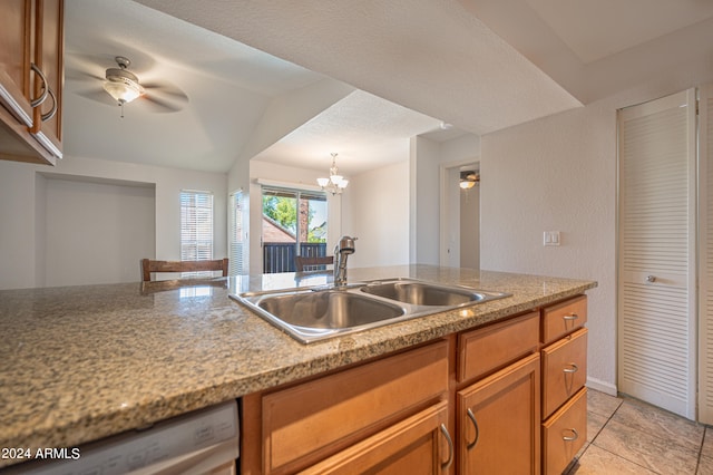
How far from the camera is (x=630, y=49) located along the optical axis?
6.40 ft

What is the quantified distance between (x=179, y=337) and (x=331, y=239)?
15.4ft

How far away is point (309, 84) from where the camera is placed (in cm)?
310

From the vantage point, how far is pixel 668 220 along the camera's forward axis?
5.82 feet

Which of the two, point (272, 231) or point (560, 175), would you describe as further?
point (272, 231)

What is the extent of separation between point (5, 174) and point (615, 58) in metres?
6.33

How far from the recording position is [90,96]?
281 centimetres

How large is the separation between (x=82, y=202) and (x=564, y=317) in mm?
6415

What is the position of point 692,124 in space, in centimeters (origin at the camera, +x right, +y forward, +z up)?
(193, 168, 65)

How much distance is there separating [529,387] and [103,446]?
3.92ft

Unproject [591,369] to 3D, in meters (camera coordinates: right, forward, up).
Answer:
(1.67, 2.08, -0.94)

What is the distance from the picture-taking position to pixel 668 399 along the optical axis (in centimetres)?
178

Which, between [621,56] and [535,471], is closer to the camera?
[535,471]

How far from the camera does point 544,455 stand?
3.64ft

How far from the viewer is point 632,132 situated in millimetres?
1917

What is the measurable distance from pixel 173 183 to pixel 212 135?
137 centimetres

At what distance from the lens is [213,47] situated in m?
2.67

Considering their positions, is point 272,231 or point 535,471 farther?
point 272,231

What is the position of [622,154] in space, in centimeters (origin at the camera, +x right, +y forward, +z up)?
(178, 195, 55)

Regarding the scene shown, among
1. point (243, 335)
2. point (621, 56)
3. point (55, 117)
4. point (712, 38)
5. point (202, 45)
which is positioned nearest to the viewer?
point (243, 335)

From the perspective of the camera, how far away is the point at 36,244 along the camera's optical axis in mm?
4066

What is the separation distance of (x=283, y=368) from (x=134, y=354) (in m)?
0.28

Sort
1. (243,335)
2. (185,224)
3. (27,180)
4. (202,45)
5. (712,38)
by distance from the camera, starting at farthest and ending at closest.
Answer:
(185,224) → (27,180) → (202,45) → (712,38) → (243,335)
